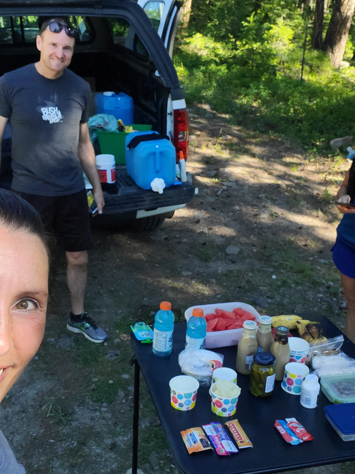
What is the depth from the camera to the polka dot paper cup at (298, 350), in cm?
242.4
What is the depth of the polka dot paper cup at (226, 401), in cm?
215.4
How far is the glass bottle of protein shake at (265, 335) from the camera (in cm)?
245.5
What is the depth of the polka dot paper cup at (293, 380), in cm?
230.7
